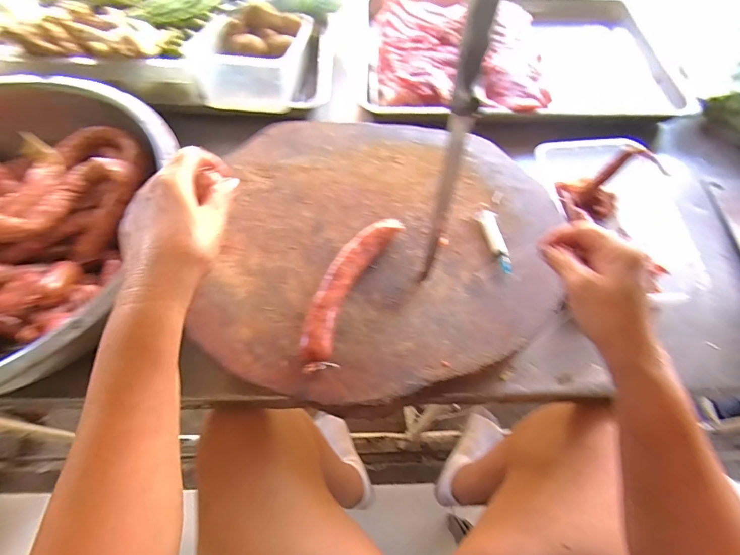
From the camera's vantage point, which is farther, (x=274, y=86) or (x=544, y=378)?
(x=274, y=86)

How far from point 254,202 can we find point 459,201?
25.3cm

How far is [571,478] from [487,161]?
40.2 centimetres

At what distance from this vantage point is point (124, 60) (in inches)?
21.66

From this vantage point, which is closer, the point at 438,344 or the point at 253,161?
the point at 438,344

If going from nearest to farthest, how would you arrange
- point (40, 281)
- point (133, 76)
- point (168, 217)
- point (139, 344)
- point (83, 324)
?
point (139, 344) < point (168, 217) < point (83, 324) < point (40, 281) < point (133, 76)

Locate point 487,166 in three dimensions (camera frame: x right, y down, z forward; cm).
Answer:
(15.8, -15.0, 52.0)

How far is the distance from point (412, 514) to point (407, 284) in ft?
2.385

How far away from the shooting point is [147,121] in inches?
19.85

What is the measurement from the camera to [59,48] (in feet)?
1.799

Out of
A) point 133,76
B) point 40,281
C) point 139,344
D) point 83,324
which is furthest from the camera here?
point 133,76

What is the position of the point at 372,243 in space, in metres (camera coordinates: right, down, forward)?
(0.003, -0.037, 0.428)

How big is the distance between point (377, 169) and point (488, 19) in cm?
26.3

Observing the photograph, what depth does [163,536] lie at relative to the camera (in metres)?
0.256

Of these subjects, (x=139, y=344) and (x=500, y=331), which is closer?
(x=139, y=344)

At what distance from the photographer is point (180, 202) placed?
0.287m

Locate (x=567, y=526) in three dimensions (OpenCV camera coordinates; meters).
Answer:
(0.214, 0.270, 0.418)

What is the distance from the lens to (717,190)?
1.983ft

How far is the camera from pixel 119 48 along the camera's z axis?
0.536 metres

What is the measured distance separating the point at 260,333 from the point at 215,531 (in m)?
0.210

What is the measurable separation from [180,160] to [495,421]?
85.7 centimetres

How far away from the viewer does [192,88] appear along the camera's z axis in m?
0.596

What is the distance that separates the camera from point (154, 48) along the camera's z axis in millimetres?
573
